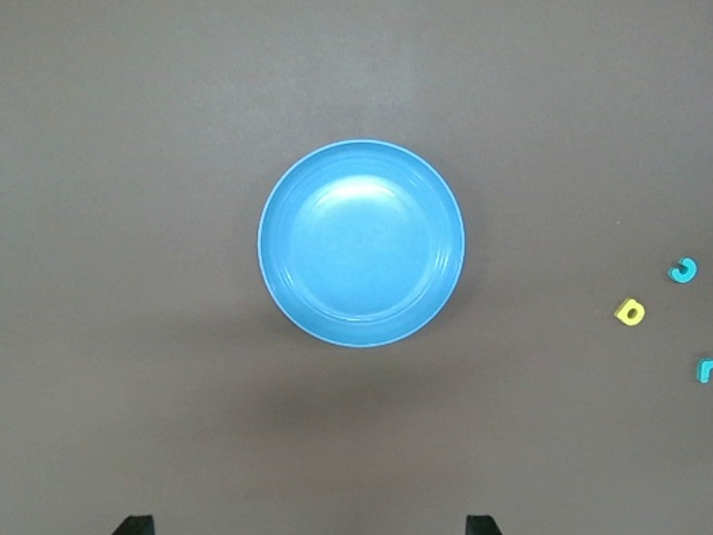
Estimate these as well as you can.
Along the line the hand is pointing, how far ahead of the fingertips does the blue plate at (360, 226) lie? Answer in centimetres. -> 36.5 cm.
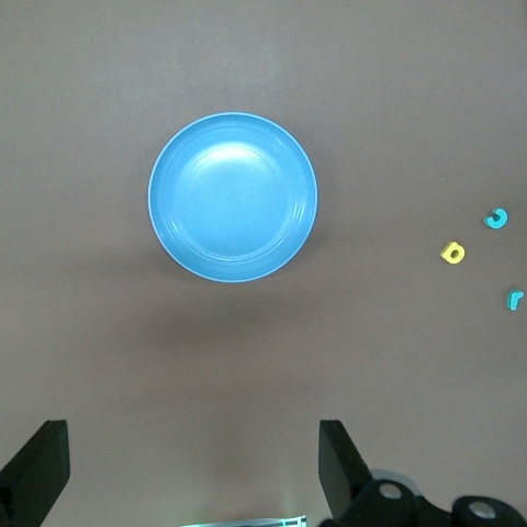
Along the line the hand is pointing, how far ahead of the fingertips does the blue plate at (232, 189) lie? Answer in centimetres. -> 36.0 cm.
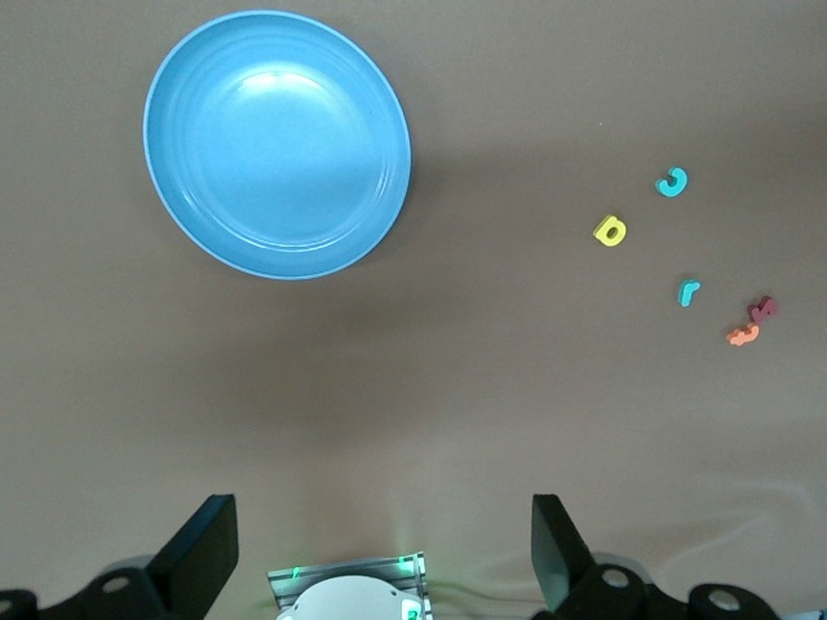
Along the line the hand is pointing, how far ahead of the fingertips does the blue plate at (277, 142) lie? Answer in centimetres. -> 24.4 cm.
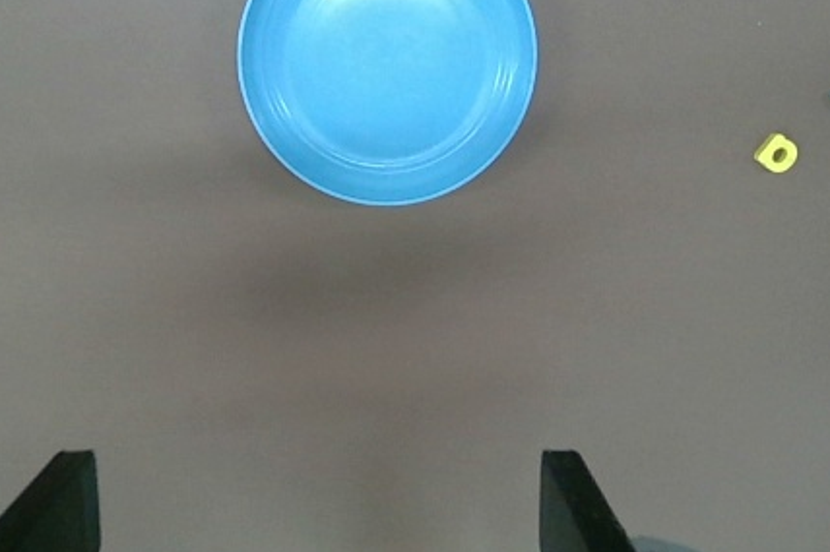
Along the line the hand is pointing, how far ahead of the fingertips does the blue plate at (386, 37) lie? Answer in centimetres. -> 35.9 cm.
